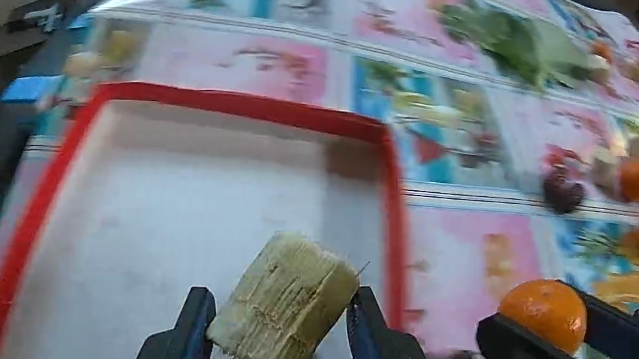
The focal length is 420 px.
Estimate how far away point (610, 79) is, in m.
0.37
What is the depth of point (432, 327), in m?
0.20
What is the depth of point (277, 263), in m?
0.12
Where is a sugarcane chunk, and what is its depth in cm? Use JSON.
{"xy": [286, 314], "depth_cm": 11.0}
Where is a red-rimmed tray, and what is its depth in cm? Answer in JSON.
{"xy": [242, 109], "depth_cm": 26.0}
